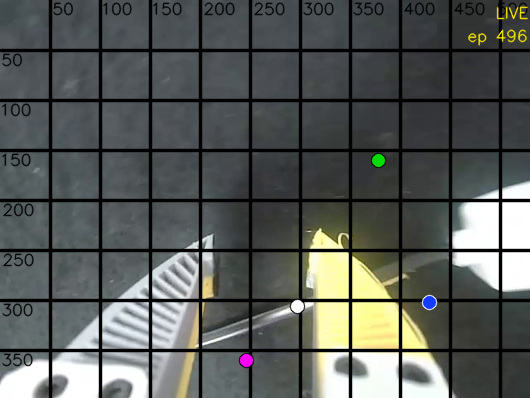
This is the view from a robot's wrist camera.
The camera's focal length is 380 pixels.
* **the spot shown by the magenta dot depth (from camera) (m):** 0.148
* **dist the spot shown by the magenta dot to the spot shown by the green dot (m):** 0.091
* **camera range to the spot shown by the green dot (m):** 0.129
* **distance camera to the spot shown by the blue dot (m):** 0.143
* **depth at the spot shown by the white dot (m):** 0.140
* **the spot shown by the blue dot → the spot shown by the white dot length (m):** 0.050
